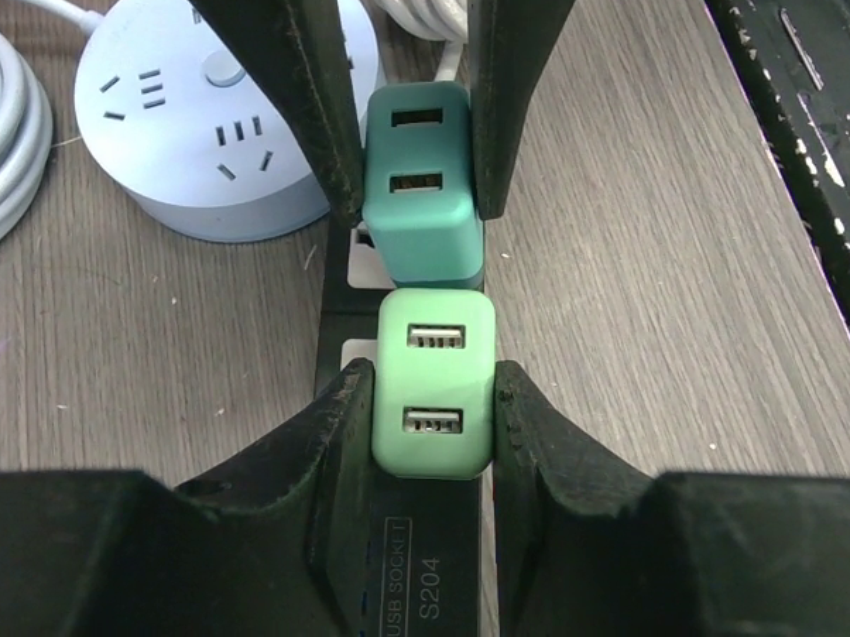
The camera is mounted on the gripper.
Question: Measure how far the teal plug at 424,223 is from the gripper's fingertips. Use m. Leave out the unit.
Answer: 0.038

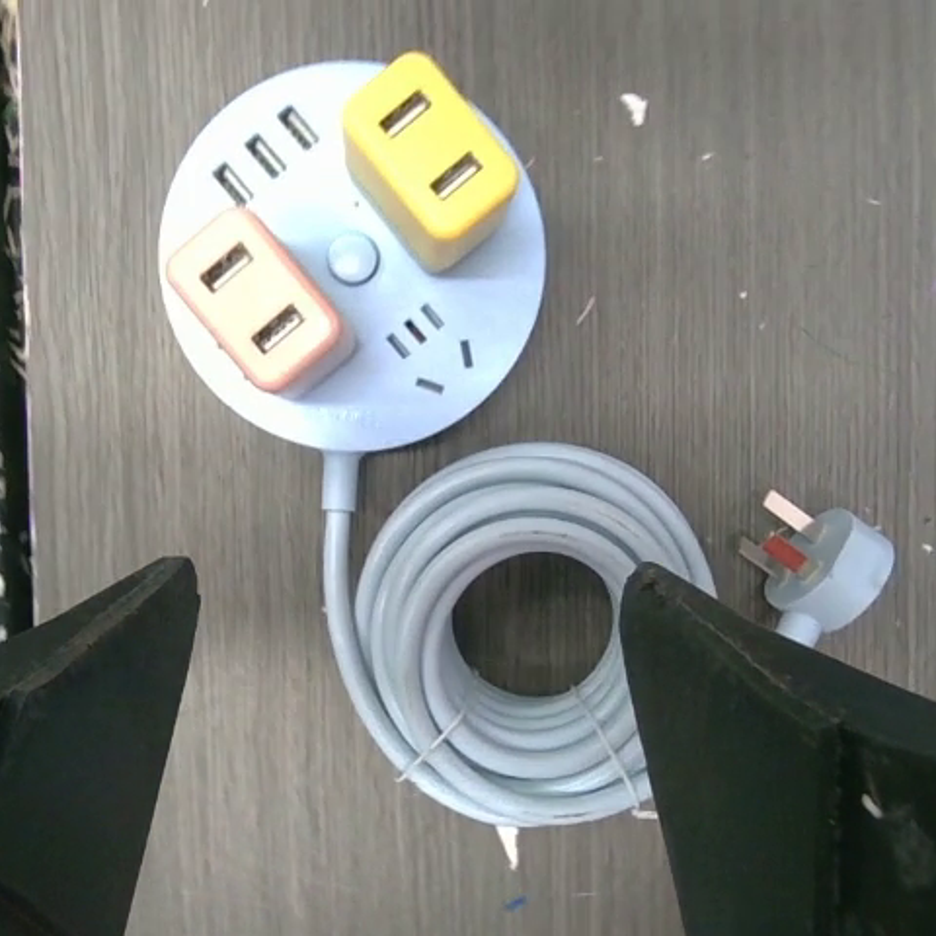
Question: Measure how far the yellow plug at 431,166 is from the gripper's fingertips. Use m. Leave out the unit.
Answer: 0.097

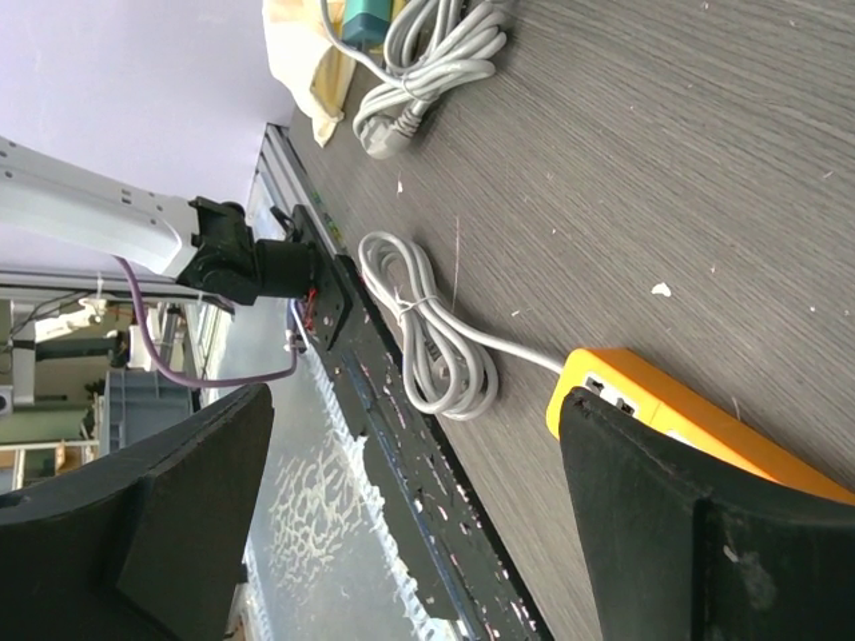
Question: Measure how far the yellow plug at 612,373 is from the gripper's fingertips. Use m. Leave out the unit.
Answer: 0.145

